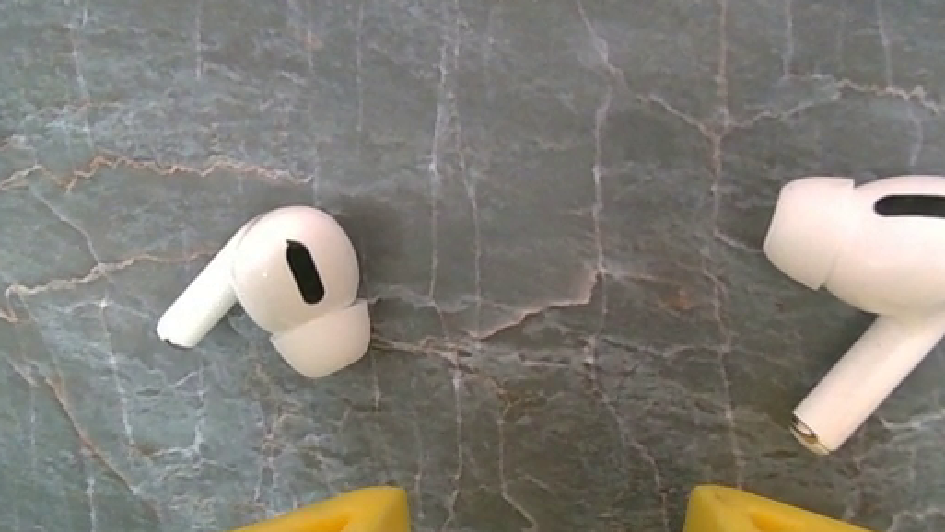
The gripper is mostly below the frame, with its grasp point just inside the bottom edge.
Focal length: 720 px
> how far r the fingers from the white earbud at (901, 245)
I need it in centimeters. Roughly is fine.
5 centimeters.
